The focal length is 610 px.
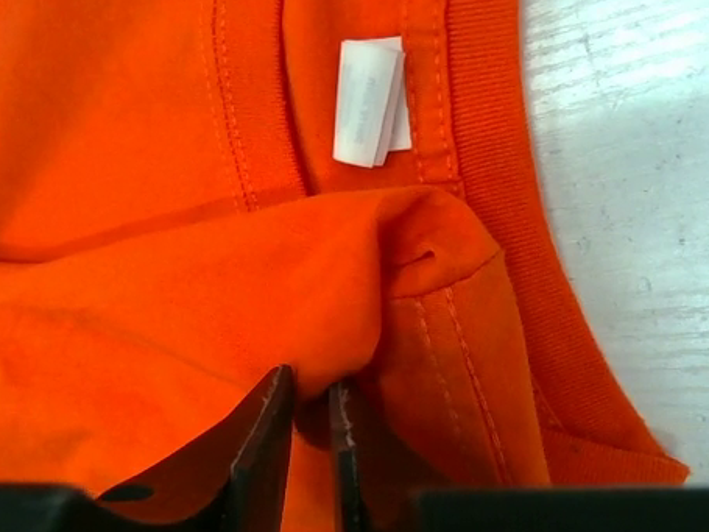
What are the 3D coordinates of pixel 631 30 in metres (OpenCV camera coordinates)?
(0.055, -0.047, 0.127)

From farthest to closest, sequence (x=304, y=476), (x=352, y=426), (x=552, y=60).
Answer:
(x=304, y=476), (x=552, y=60), (x=352, y=426)

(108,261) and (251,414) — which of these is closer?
(251,414)

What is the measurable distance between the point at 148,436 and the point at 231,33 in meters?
0.120

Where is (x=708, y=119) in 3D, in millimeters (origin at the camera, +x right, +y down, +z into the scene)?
(70, -29, 125)

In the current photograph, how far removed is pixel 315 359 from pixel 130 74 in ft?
0.313

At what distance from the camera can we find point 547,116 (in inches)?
5.36

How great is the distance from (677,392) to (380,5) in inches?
4.33

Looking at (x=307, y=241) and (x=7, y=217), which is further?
(x=7, y=217)

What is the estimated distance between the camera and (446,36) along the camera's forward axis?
13.9 centimetres

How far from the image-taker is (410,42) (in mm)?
143

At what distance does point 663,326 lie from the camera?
0.442 feet

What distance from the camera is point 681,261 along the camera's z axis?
131 mm

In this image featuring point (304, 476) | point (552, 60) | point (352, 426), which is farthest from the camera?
point (304, 476)

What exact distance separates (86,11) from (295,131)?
69 mm

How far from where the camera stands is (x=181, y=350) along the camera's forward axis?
16.5 centimetres

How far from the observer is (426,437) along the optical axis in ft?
0.480

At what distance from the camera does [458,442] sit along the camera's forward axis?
142 mm

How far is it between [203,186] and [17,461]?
0.118 metres

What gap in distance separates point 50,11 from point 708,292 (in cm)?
18.1

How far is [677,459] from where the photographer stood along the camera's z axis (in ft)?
0.454

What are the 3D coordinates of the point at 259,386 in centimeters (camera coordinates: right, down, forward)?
(-2.1, 2.6, 13.0)
